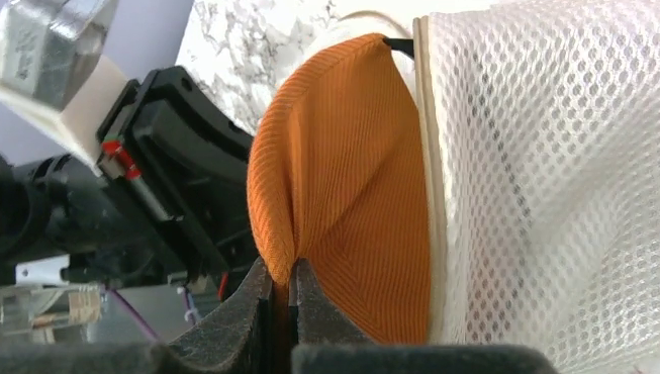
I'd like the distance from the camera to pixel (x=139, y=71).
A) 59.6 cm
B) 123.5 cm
A
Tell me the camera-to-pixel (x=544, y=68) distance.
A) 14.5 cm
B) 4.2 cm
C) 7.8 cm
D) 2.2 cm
A
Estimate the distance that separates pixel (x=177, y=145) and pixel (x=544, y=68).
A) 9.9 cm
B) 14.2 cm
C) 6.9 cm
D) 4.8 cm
B
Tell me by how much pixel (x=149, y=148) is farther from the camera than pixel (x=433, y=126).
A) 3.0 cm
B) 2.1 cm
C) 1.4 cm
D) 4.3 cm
D
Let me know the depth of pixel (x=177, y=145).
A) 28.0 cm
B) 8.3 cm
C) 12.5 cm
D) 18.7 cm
D
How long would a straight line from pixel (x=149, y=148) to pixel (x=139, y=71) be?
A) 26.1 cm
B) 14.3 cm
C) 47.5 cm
C
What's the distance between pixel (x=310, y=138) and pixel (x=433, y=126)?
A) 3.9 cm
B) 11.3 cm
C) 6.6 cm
A
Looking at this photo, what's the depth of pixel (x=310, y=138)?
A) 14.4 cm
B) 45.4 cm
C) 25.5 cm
A
